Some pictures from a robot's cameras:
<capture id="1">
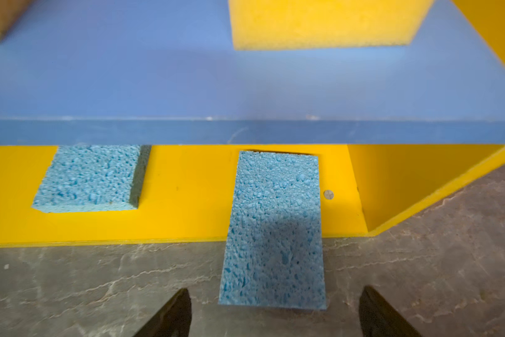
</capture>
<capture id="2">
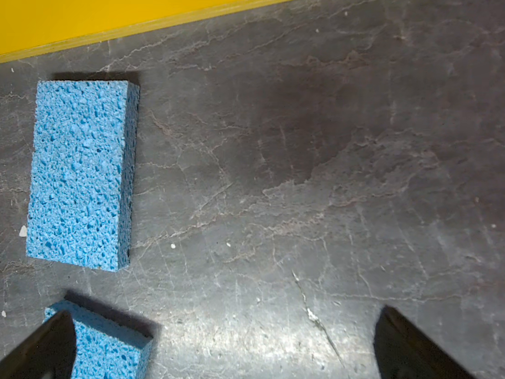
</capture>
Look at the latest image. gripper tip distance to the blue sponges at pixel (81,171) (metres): 0.155
